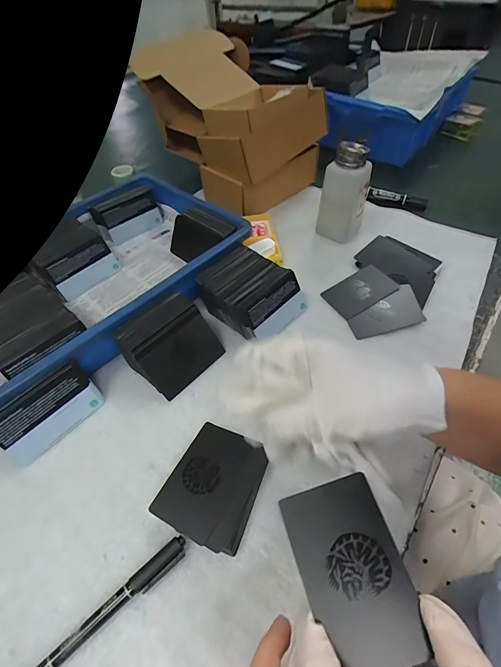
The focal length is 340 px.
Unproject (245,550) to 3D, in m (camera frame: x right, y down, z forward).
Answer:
(-0.004, 0.171, 0.271)

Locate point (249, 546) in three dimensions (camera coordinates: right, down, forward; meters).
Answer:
(-0.001, 0.169, 0.272)

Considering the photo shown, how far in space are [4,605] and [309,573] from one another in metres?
0.236

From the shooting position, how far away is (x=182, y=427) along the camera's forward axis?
13.32 inches

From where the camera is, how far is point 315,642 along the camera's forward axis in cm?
16.3

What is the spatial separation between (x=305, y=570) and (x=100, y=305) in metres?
0.378

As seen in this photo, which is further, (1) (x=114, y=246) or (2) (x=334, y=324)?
(1) (x=114, y=246)

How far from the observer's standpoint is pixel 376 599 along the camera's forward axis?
0.175 metres

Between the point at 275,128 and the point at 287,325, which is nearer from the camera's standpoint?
the point at 287,325

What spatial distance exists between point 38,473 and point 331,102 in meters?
0.717

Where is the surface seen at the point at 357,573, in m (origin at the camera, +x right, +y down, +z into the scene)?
(0.056, 0.126, 0.181)

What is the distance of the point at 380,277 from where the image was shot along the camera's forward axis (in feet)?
1.462

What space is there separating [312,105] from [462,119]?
0.433 metres

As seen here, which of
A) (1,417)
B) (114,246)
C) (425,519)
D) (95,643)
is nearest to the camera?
(95,643)

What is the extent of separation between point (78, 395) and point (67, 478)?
0.075m

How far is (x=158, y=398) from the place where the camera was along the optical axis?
0.358 m

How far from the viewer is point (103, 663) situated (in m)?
0.234

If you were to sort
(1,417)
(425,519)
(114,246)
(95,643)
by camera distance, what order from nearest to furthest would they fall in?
(95,643) → (1,417) → (425,519) → (114,246)

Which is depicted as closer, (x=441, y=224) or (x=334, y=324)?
(x=334, y=324)

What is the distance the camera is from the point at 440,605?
0.168 m

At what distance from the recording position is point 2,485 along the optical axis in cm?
30.6

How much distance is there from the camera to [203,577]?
26.1 cm

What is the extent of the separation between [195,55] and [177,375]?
558 mm
